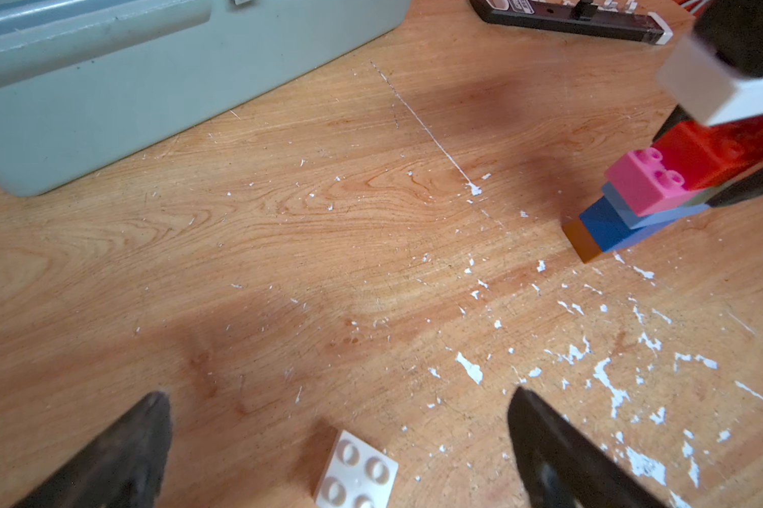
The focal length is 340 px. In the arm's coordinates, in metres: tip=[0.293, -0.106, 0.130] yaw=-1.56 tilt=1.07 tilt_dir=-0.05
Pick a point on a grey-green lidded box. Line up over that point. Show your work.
Grey-green lidded box: at (107, 52)
Spot straight below the gripper: (311, 434)
Gap right in the picture ≈ -0.129 m
Gap up in the picture ≈ 0.168 m
Picture right, in the arm's axes = (cos(yaw), sin(yaw)) = (cos(-1.56), sin(-1.56)) = (0.011, -1.000)
Picture up, in the arm's axes = (-sin(yaw), cos(yaw)) = (1.000, 0.011)
Move = gap right × picture right + gap up × picture up = -0.129 × (0.011, -1.000) + 0.168 × (1.000, 0.011) = (0.167, 0.131) m
New position = tip + move = (0.293, -0.106) + (0.167, 0.131) = (0.460, 0.025) m
Distance to move = √(0.167² + 0.131²) = 0.212 m
Lined up before the move (within 0.02 m)? 0.212 ≥ 0.02, so no
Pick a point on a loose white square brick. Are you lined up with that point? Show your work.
Loose white square brick: at (357, 480)
Spot straight below the gripper: (311, 434)
Gap right in the picture ≈ 0.022 m
Gap up in the picture ≈ -0.018 m
Picture right, in the arm's axes = (cos(yaw), sin(yaw)) = (cos(-1.56), sin(-1.56)) = (0.011, -1.000)
Picture up, in the arm's axes = (-sin(yaw), cos(yaw)) = (1.000, 0.011)
Move = gap right × picture right + gap up × picture up = 0.022 × (0.011, -1.000) + (-0.018) × (1.000, 0.011) = (-0.018, -0.022) m
New position = tip + move = (0.293, -0.106) + (-0.018, -0.022) = (0.275, -0.128) m
Distance to move = √((-0.018)² + (-0.022)²) = 0.028 m
Lined up (within 0.02 m)? 0.028 ≥ 0.02, so no
